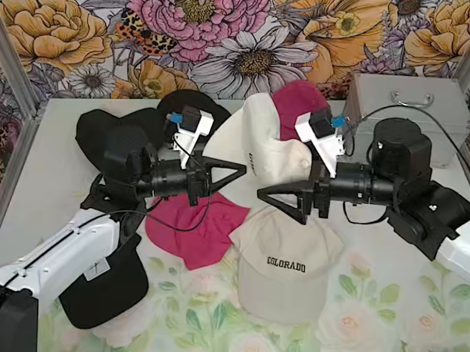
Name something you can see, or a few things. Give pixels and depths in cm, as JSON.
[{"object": "black cap with white logo", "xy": [112, 285], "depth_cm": 88.6}, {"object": "black cap", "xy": [92, 129], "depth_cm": 112.3}]
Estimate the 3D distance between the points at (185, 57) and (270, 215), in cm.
49.2
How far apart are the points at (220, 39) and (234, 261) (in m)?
0.546
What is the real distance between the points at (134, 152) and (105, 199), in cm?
8.9
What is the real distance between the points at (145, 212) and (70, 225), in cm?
12.8
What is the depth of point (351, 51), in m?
1.143
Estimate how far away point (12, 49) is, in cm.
112.1
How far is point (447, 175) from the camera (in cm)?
109.9
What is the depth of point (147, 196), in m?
0.697
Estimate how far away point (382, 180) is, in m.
0.599
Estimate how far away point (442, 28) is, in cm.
109.6
